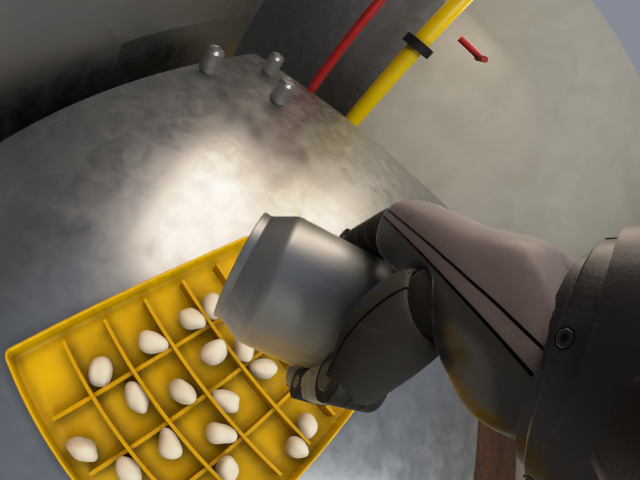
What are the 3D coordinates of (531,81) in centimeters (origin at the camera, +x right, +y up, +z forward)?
(149.8, 112.3, 146.7)

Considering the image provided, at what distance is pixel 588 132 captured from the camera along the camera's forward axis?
146.8 centimetres

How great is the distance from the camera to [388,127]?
2.06 meters

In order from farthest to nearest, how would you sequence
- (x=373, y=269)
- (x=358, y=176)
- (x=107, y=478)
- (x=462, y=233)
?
(x=358, y=176)
(x=107, y=478)
(x=373, y=269)
(x=462, y=233)

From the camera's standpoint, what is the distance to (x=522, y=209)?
6.783ft

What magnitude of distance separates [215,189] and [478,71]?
1962mm

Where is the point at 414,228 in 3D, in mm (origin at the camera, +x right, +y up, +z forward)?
(31, 4, 93)

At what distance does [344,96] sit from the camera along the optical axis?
6.246ft

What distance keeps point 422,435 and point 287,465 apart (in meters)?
0.35

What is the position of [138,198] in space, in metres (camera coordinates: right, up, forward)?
(-0.347, 0.079, 0.480)

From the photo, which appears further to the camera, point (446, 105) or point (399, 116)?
point (399, 116)

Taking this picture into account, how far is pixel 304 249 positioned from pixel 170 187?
0.53 metres

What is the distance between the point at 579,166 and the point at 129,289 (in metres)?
2.79

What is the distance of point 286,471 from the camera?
35.4 centimetres

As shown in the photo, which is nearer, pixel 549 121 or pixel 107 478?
pixel 107 478

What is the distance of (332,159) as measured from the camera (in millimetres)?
974

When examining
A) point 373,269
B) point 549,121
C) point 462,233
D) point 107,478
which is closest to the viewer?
point 462,233

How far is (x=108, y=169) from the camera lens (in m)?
0.47

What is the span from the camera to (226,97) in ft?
2.74

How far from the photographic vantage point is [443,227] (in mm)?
81

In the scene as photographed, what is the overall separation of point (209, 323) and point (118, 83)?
91.2cm

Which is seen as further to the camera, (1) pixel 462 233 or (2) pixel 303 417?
(2) pixel 303 417

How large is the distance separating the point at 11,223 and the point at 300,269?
0.54 metres
